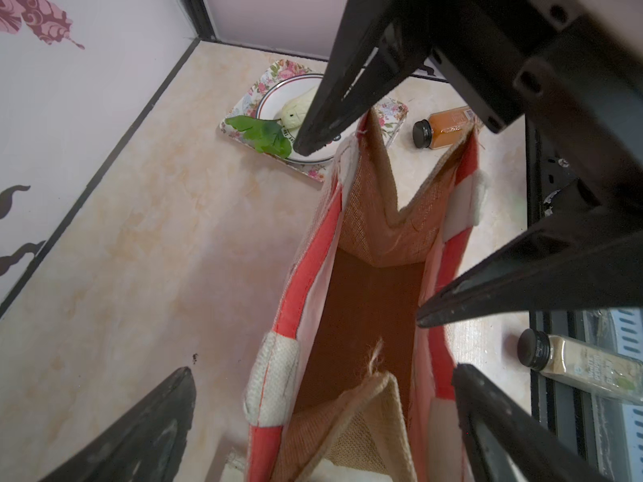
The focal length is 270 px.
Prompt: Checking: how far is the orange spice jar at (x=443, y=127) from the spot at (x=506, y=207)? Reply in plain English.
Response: distance from the orange spice jar at (x=443, y=127) to the spot at (x=506, y=207) is roughly 15.5 cm

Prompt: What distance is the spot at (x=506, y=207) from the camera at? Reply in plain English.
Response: Along the camera's viewing axis, the spot at (x=506, y=207) is 42.5 cm out.

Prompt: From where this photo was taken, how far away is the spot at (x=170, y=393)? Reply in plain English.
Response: In camera coordinates, the spot at (x=170, y=393) has a depth of 8.6 cm.

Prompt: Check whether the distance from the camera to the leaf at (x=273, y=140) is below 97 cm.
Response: Yes

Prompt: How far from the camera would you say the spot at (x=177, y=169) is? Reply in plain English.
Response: The z-distance from the camera to the spot at (x=177, y=169) is 47.1 cm.

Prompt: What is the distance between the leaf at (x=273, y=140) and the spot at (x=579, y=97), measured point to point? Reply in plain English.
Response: The distance separating the leaf at (x=273, y=140) and the spot at (x=579, y=97) is roughly 40.6 cm.

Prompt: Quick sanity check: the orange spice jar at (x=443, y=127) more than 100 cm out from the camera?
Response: No

